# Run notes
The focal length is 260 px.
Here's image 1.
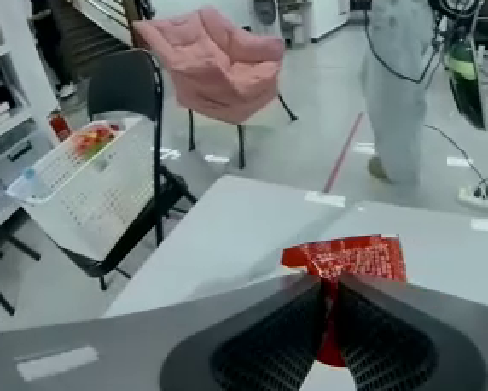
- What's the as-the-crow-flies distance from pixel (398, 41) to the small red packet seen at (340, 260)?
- Approximately 34.7 inches.
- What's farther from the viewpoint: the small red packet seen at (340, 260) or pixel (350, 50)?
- Pixel (350, 50).
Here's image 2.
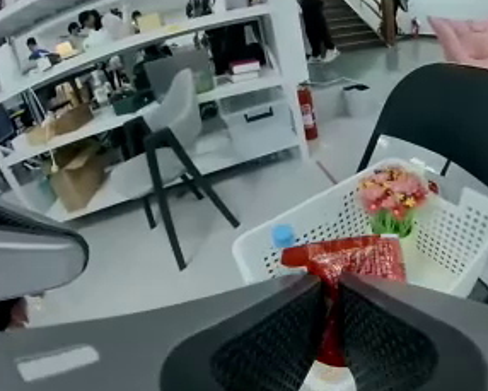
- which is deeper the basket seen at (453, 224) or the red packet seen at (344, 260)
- The basket.
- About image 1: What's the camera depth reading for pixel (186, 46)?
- Approximately 60.0 inches.
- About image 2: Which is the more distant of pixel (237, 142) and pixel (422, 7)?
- Pixel (422, 7).
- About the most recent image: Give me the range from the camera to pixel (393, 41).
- Approximately 133.8 inches.
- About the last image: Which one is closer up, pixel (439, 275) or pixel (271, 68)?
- Pixel (439, 275).
